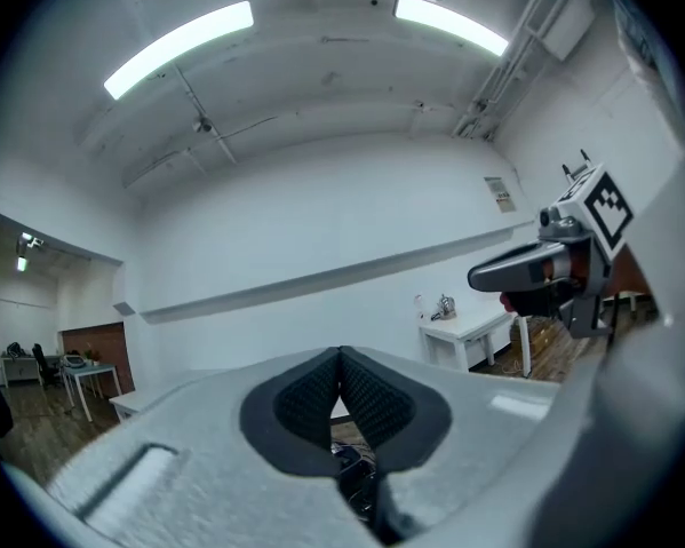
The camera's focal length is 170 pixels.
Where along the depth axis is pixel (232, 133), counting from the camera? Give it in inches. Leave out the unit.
51.2

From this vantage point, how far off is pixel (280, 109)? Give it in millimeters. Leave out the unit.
1332

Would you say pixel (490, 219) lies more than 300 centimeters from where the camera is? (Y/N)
N

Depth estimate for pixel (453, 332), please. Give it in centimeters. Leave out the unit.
111.9

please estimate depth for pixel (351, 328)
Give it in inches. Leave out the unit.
63.6

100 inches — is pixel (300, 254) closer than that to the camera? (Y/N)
Y

